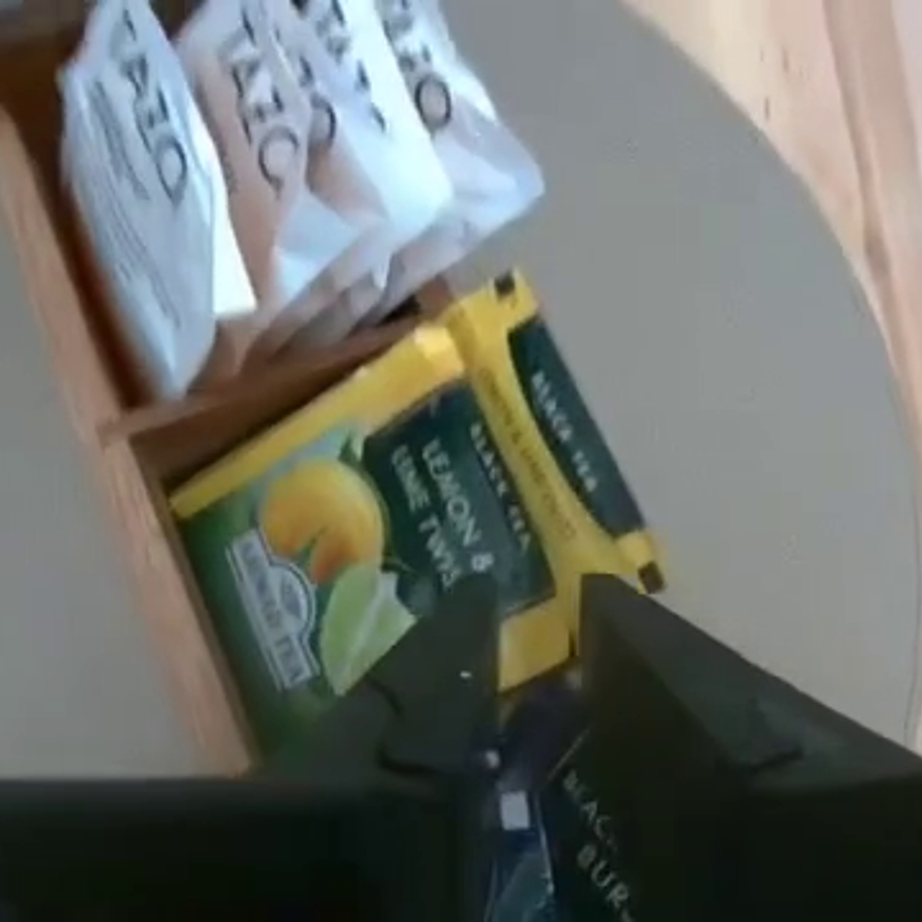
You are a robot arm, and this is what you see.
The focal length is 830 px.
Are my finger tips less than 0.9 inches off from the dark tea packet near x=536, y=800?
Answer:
No.
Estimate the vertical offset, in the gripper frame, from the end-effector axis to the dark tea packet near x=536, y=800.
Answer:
1.5 inches down.
